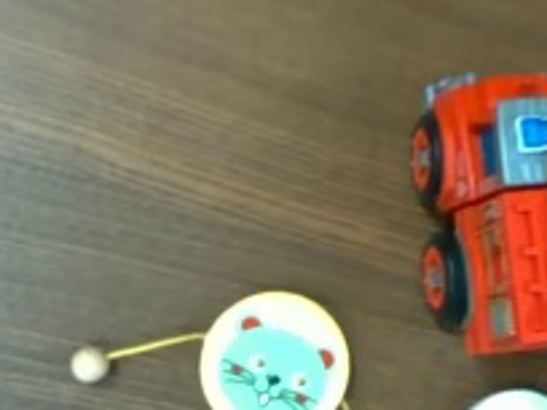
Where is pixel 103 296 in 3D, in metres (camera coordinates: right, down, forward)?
(-0.056, 0.031, 0.307)

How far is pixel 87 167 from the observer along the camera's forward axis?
12.41 inches

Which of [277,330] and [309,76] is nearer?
[277,330]

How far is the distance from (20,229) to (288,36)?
0.117 meters

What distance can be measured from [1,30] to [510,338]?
20.4cm

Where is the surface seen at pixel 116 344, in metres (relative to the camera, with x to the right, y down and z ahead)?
(-0.052, 0.047, 0.305)

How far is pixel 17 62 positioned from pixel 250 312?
0.119 m

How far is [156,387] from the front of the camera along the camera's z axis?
30.3cm

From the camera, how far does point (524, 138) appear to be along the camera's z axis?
0.258 meters

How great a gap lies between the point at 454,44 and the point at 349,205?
0.256 ft

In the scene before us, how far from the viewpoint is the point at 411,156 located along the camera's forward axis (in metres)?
0.321

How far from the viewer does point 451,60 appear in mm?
335

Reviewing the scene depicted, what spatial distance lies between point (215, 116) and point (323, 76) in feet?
0.140

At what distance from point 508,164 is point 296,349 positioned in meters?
0.097

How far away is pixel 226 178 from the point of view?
319 millimetres

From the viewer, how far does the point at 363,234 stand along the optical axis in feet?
1.047

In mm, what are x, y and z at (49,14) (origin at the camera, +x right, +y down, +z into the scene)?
(-78, -67, 325)

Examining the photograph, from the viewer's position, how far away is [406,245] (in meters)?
0.320

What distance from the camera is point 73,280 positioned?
0.308 m
